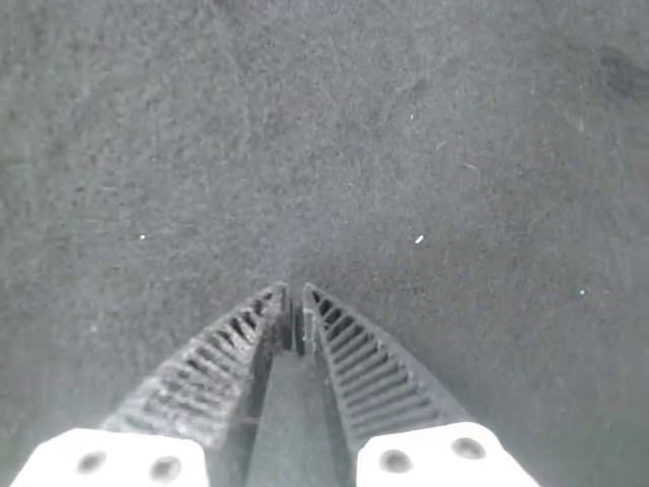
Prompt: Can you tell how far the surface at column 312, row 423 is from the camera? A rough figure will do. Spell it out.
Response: five inches

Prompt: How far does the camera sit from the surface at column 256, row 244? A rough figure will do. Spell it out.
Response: five inches

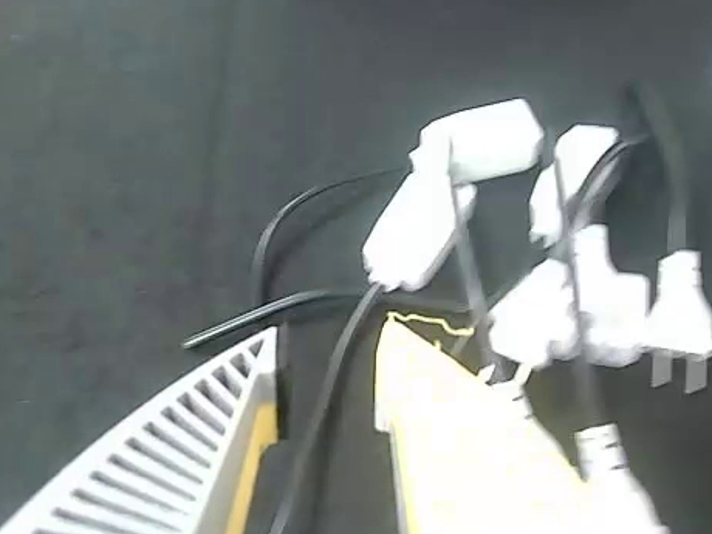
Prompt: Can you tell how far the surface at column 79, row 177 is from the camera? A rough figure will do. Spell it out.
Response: thirteen inches

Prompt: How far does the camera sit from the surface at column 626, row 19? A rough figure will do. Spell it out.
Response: fourteen inches

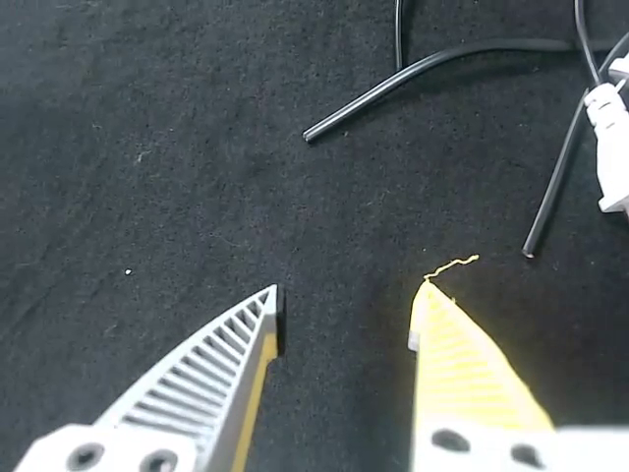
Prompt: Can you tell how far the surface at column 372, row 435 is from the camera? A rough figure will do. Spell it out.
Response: six inches

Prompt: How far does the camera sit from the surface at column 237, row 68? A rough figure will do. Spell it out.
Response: eight inches

